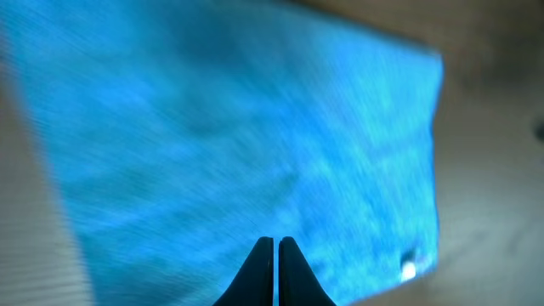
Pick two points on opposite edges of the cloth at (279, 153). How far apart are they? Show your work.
Physical span ≈ 30.3 cm
Opposite edges: (42, 153), (432, 153)
Apparent span = 432 − 42 = 390 px
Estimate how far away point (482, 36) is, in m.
0.259
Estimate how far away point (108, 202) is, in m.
0.176
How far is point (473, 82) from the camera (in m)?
0.266
